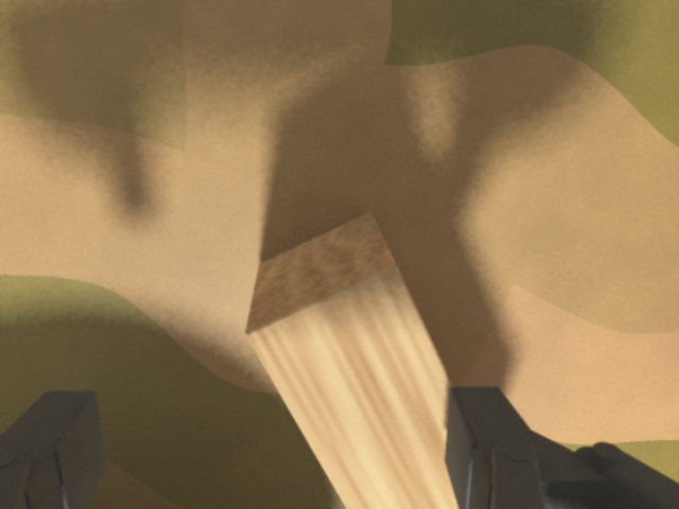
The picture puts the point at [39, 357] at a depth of 17.0 cm.
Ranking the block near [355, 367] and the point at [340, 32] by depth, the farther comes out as the point at [340, 32].
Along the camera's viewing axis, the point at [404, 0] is 14.7 cm out.
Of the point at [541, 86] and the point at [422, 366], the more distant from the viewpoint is the point at [541, 86].
